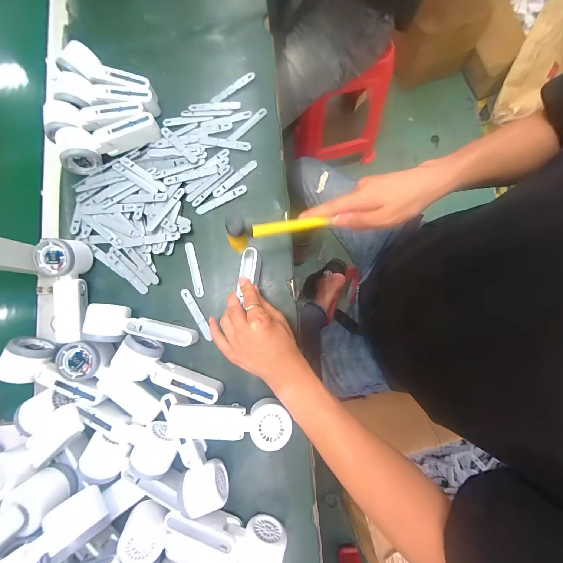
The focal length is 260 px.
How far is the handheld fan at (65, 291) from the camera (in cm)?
41.6
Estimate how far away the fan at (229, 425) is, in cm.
35.9
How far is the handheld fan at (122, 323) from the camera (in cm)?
39.8
